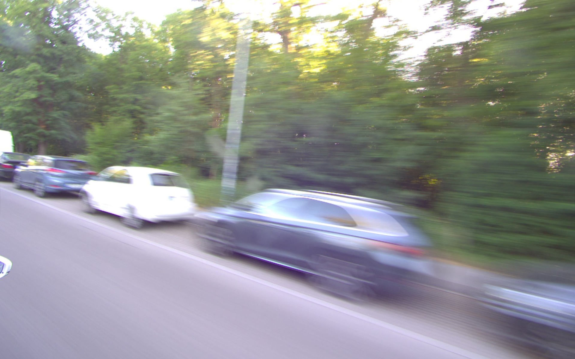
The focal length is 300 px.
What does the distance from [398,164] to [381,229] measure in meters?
5.47

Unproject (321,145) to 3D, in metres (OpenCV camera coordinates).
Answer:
(1.07, -1.33, 9.64)

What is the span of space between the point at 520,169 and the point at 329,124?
490 centimetres

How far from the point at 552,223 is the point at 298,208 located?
6.12 meters

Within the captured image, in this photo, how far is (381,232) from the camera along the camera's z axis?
4207mm

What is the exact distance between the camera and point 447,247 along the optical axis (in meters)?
7.75

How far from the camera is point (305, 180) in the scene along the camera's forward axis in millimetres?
10097

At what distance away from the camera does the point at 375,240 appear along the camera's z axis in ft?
13.8

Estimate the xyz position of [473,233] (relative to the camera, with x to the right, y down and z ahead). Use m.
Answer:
(4.80, 1.15, 7.66)

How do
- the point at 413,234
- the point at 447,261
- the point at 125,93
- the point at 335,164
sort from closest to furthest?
the point at 413,234, the point at 447,261, the point at 335,164, the point at 125,93

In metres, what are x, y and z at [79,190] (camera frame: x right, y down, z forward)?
(-7.69, 0.11, 10.85)

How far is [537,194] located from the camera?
7072 millimetres

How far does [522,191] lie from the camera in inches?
280

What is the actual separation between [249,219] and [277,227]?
0.61m

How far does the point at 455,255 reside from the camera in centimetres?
773

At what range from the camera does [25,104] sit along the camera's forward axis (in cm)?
2204

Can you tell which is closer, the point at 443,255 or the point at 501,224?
the point at 501,224

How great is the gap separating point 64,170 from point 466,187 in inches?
518

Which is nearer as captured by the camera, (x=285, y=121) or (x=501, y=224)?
(x=501, y=224)

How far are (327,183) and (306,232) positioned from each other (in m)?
4.88

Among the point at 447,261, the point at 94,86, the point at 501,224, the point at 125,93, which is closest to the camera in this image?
the point at 501,224

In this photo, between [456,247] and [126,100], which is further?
[126,100]

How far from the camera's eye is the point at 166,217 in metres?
7.62
